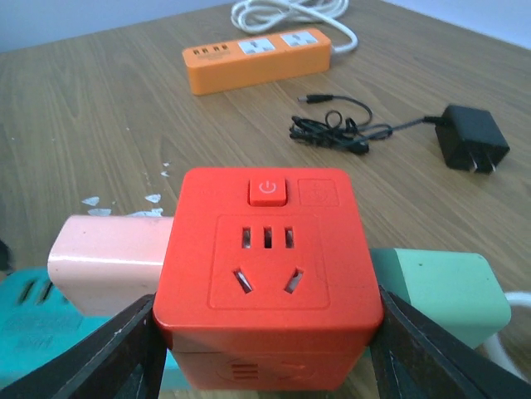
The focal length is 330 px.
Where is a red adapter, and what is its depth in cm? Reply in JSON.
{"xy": [268, 303], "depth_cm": 8.1}
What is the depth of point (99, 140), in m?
0.293
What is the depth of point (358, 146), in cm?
25.7
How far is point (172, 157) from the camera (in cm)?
27.2
